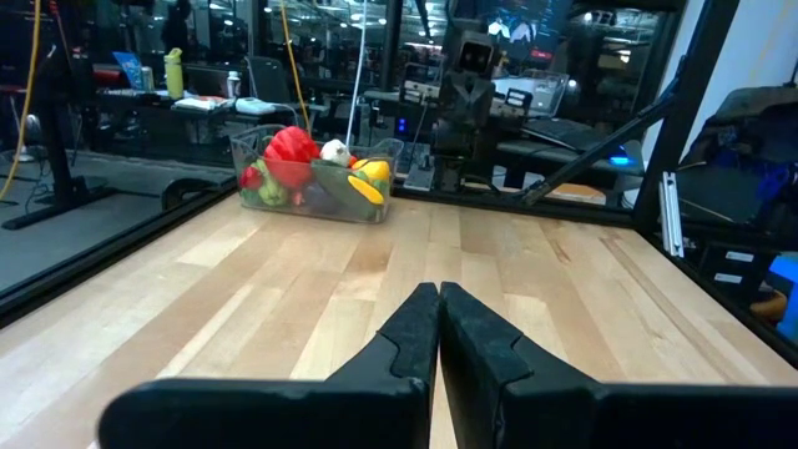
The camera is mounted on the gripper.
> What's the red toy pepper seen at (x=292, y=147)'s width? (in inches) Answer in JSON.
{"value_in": 3.3}
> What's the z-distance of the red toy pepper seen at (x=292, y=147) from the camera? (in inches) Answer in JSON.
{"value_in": 24.0}
